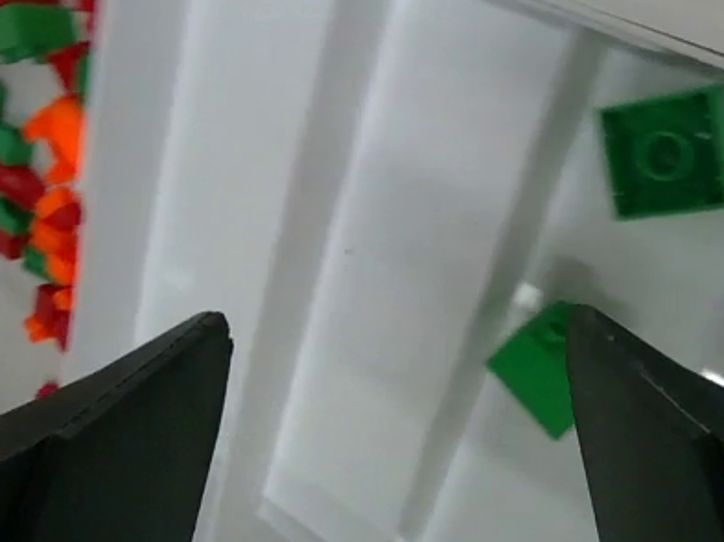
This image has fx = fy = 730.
<question>Turning the picture 90 degrees anticlockwise into portrait, which half would hold the small green square brick at [19, 32], the top or bottom?</question>
<answer>bottom</answer>
<question>Rotate this picture by 180°. Which side is the small green square brick at [19, 32] on relative to the green lego at [669, 142], left or right?</question>
<answer>right</answer>
